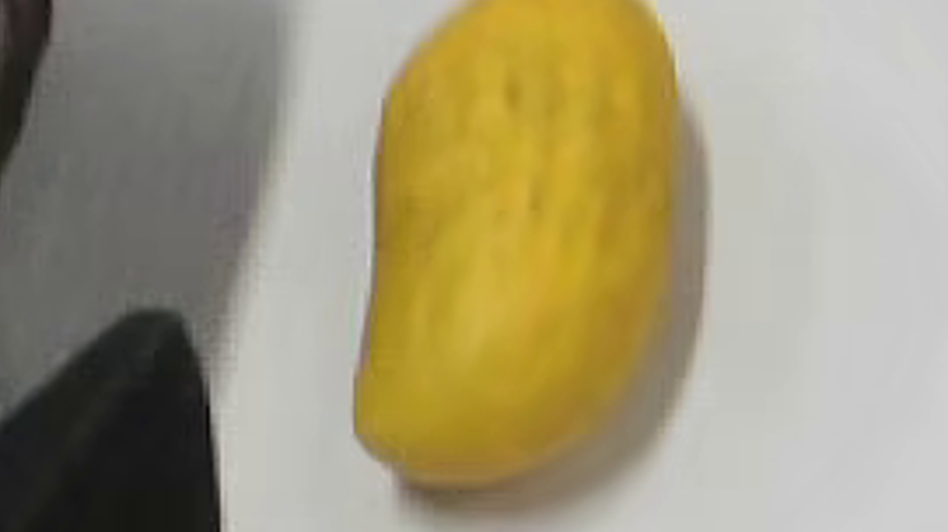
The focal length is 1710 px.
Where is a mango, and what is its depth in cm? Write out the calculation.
Location: (526, 222)
Edges: (377, 220), (676, 247)
Size in pixels = √((676 − 377)² + (247 − 220)²) = 300 px
Real size ≈ 5.8 cm
Distance = focal length × real size ÷ size in pixels = 1710 × 5.8 ÷ 300 = 33.1 cm
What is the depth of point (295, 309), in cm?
35.6
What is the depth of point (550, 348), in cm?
30.8
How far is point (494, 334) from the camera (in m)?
0.306
